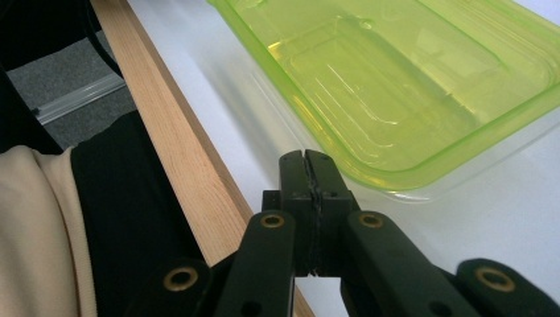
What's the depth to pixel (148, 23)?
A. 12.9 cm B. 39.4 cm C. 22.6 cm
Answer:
C
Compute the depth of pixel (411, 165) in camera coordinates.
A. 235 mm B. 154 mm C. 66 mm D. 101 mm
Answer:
B
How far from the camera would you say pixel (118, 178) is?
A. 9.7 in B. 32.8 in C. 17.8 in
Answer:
A
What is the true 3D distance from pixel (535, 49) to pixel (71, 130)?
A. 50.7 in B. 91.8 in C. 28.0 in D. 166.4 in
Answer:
A
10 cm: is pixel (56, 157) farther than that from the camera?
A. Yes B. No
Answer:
A
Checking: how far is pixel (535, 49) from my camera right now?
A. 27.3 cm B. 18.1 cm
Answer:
B
